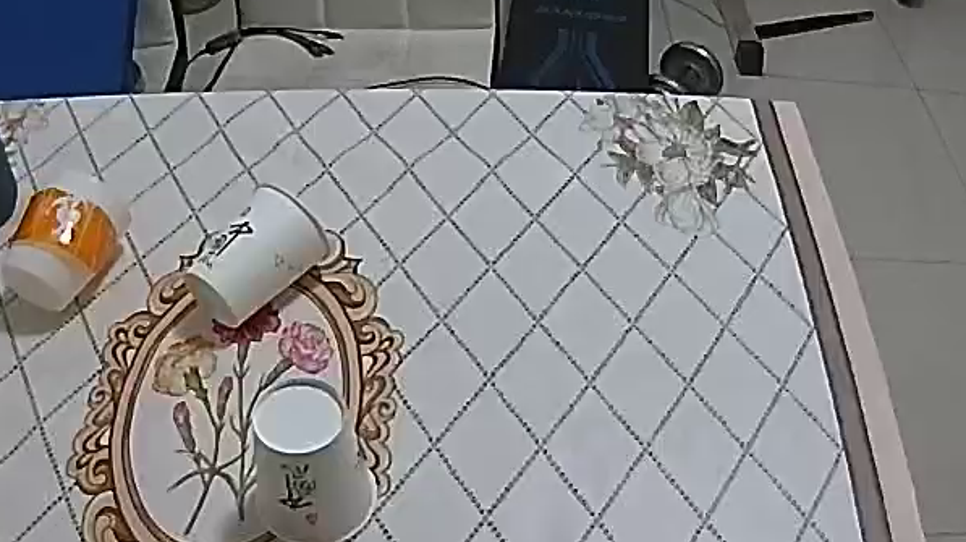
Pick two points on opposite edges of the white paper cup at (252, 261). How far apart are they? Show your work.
Actual size: about 11.1 cm
Edge pixels: (202, 312), (305, 209)
Apparent size = sqrt((305 - 202)^2 + (312 - 209)^2) = 146 px
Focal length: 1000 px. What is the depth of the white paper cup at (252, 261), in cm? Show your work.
Distance = focal length * actual size / apparent size = 1000 * 11.1 / 146 = 76.0 cm
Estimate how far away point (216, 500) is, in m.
0.637
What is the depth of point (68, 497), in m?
0.640
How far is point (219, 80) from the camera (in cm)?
144.7
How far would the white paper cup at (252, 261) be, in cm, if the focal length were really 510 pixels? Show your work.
Distance = focal length * actual size / apparent size = 510 * 11.1 / 146 = 38.8 cm
